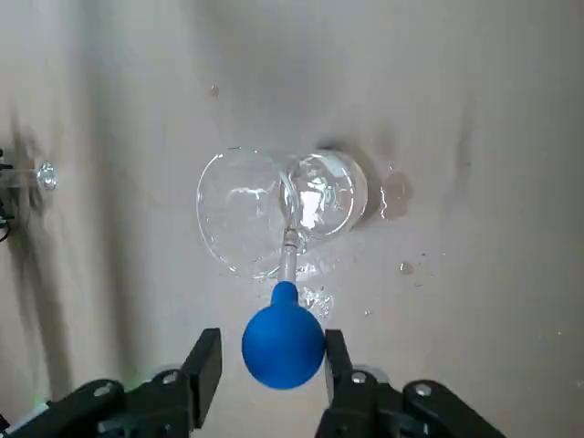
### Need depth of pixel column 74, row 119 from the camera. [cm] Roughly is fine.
Roughly 58 cm.

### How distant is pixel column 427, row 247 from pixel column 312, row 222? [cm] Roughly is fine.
Roughly 11 cm.

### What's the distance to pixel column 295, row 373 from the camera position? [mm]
Roughly 131 mm.

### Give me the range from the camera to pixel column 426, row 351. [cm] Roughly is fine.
Roughly 31 cm.

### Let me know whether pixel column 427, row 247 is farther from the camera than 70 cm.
Nope.

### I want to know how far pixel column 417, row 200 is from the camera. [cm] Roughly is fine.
Roughly 29 cm.

